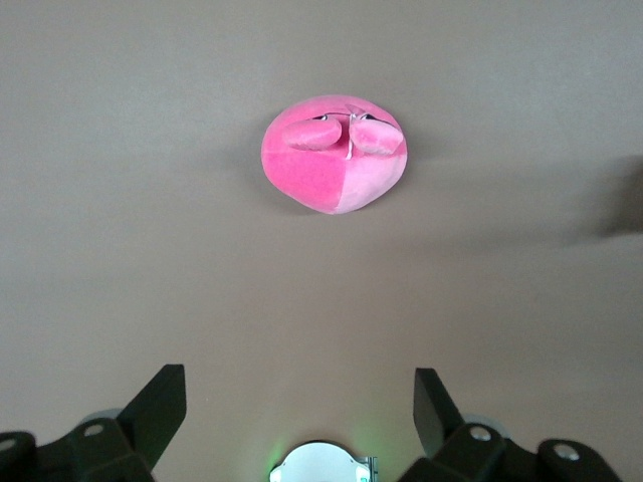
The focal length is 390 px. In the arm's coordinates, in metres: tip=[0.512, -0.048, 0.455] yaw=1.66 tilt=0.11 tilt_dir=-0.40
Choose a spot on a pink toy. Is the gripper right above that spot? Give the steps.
Pink toy: pixel (334, 151)
Where the gripper would land: (332, 232)
Gap right in the image ≈ 0.008 m
Gap up in the image ≈ 0.115 m
Image right, in the arm's axes = (cos(yaw), sin(yaw)) = (cos(1.66), sin(1.66)) = (-0.089, 0.996)
Image up, in the arm's axes = (-sin(yaw), cos(yaw)) = (-0.996, -0.089)
Move = gap right * image right + gap up * image up = 0.008 * (-0.089, 0.996) + 0.115 * (-0.996, -0.089) = (-0.115, -0.002) m
Goal = tip + move = (0.512, -0.048) + (-0.115, -0.002) = (0.397, -0.050) m
Distance to move = sqrt((-0.115)^2 + (-0.002)^2) = 0.115 m
Lined up (within 0.02 m)? 0.115 >= 0.02, so no
